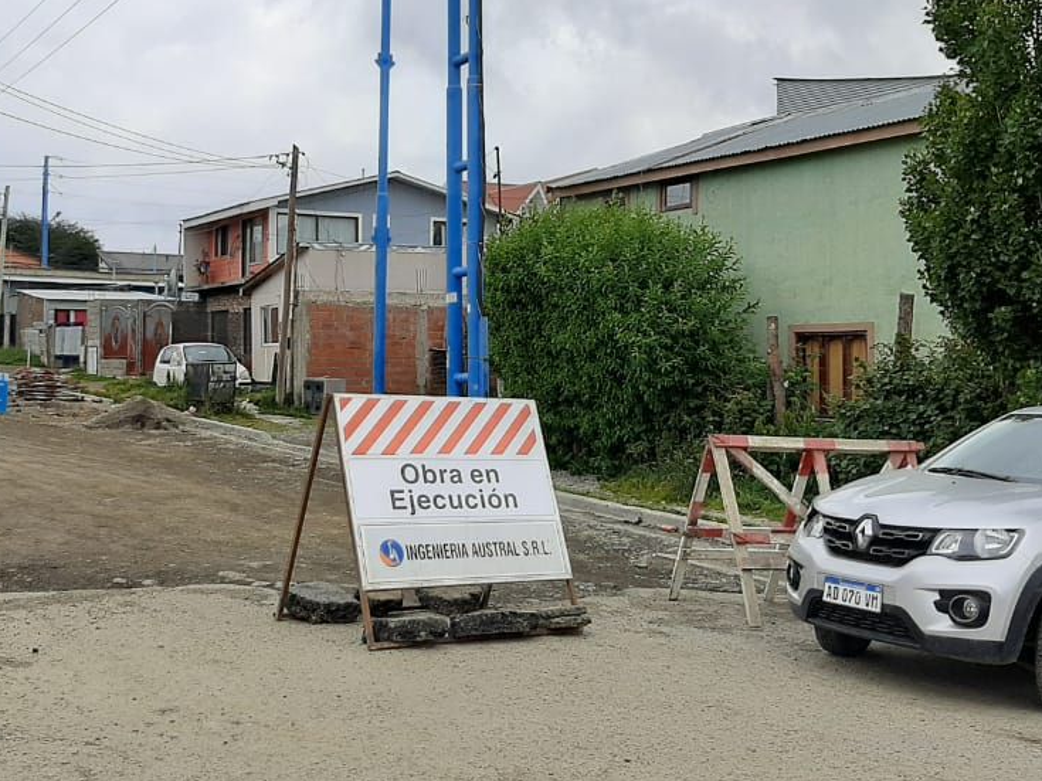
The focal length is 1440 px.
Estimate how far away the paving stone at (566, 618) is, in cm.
941.4
